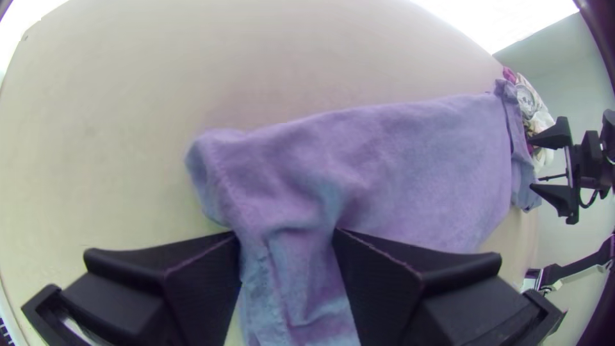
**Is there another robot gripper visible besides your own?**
Yes, on the right side.

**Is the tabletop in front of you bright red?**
No, the tabletop is a pale cream or beige colour.

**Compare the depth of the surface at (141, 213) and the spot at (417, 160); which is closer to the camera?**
surface at (141, 213)

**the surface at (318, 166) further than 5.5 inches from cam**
nope

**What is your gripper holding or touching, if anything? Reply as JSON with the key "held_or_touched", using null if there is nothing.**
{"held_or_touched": "purple cloth"}

